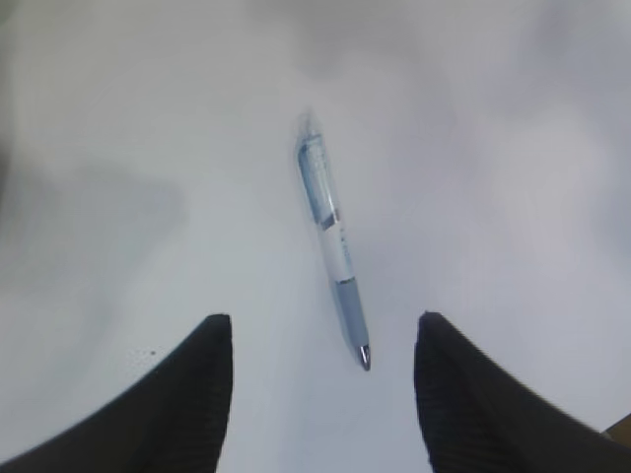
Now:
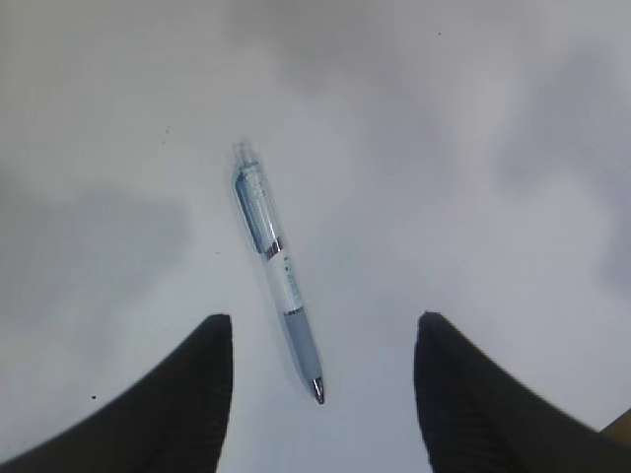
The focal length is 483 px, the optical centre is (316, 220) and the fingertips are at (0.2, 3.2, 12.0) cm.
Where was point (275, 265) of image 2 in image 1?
[331, 236]
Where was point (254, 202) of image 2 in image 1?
[315, 174]
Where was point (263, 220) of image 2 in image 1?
[322, 191]
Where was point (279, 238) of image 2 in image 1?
[337, 210]
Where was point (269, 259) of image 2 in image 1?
[326, 230]
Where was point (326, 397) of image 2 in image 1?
[372, 365]
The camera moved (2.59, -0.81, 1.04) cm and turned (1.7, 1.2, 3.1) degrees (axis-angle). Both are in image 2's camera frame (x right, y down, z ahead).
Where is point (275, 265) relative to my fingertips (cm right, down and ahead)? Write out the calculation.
Same point in image 1: (331, 236)
Lens distortion: small
Corrected for the turn = (331, 236) rotated by (-1.7, -1.2, -3.1) degrees = (322, 250)
Disparity in x = 322 - 275 = 47 px
Pixels from centre = 322 - 316 = 6 px
Depth = (focal length * move right - pixels from centre * move ahead) / disparity = (483 * 2.59 - 6 * 1.04) / 47 = (1250.97 - 6.24) / 47 = 1244.73 / 47 = 26.5 cm
Right of the camera = (x - centre x) * depth / focal length = (275 - 316) * 26.5 / 483 = -2.2 cm
Down from the camera = (y - centre y) * depth / focal length = (265 - 220) * 26.5 / 483 = 2.5 cm
Offset = (right, down, depth) - fingertips = (-2.2, 2.5, 26.5) - (0.2, 3.2, 12.0) = (-2.4, -0.7, 14.5) cm
Between the fingers? no
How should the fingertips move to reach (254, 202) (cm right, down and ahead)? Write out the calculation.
Same point in image 1: (315, 174)
Lens distortion: small
Corrected for the turn = (315, 174) rotated by (-1.7, -1.2, -3.1) degrees = (303, 189)
Disparity in x = 303 - 254 = 49 px
Pixels from centre = 303 - 316 = -13 px
Depth = (focal length * move right - pixels from centre * move ahead) / disparity = (483 * 2.59 - (-13) * 1.04) / 49 = (1250.97 - (-13.52)) / 49 = 1264.49 / 49 = 25.8 cm
Right of the camera = (x - centre x) * depth / focal length = (254 - 316) * 25.8 / 483 = -3.3 cm
Down from the camera = (y - centre y) * depth / focal length = (202 - 220) * 25.8 / 483 = -1.0 cm
Offset = (right, down, depth) - fingertips = (-3.3, -1.0, 25.8) - (0.2, 3.2, 12.0) = (-3.5, -4.2, 13.8) cm
Between the fingers? no
